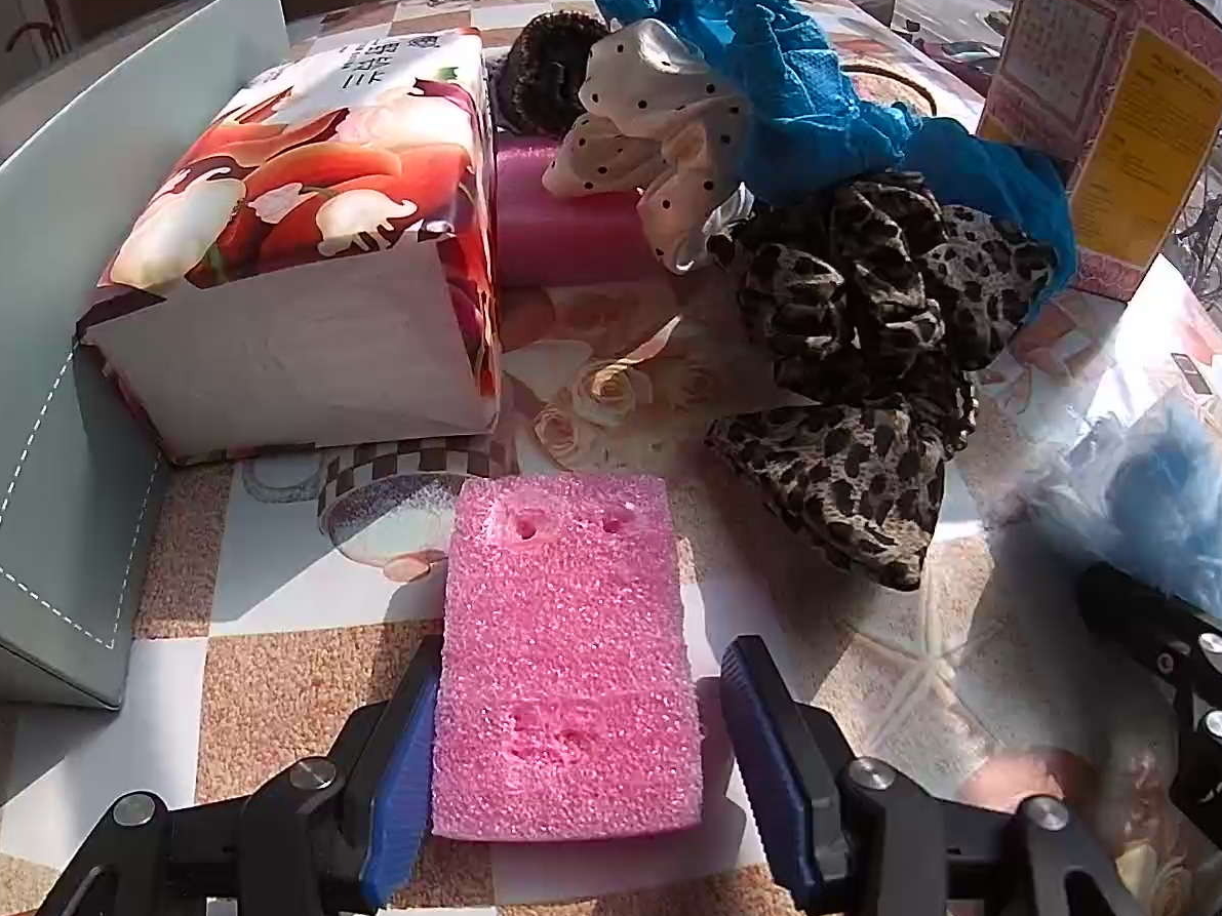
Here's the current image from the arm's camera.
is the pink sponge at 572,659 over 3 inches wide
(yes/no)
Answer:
no
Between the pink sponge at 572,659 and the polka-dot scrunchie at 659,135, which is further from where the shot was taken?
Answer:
polka-dot scrunchie
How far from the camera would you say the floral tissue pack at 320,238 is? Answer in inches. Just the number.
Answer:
4.0
